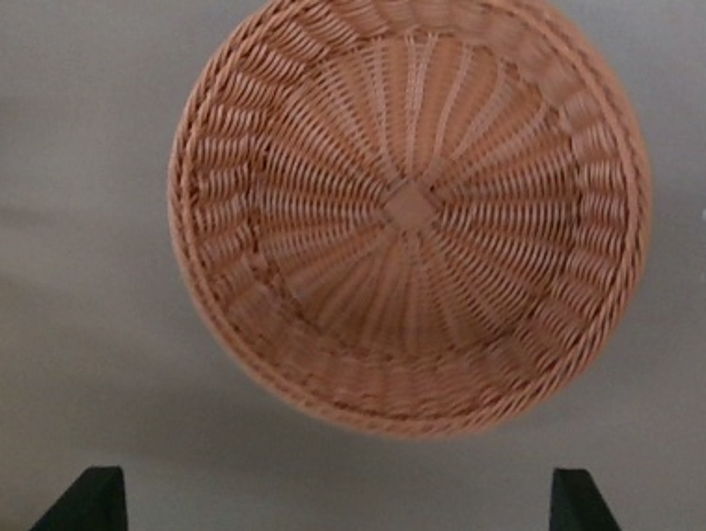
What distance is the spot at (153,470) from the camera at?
About 0.583 m
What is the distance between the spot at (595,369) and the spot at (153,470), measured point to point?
About 0.349 m
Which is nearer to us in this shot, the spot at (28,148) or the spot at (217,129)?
The spot at (217,129)
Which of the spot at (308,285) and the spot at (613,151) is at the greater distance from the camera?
The spot at (308,285)
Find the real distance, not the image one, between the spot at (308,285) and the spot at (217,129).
About 0.124 m
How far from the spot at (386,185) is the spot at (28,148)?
About 0.259 m
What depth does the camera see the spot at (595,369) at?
About 0.498 m
